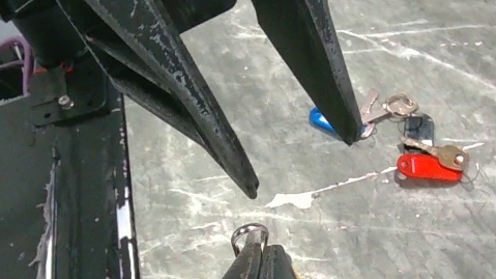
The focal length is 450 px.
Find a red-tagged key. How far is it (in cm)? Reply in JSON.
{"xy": [422, 167], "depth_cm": 33.0}
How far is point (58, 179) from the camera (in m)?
0.374
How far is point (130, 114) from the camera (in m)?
0.408
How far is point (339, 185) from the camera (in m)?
0.342
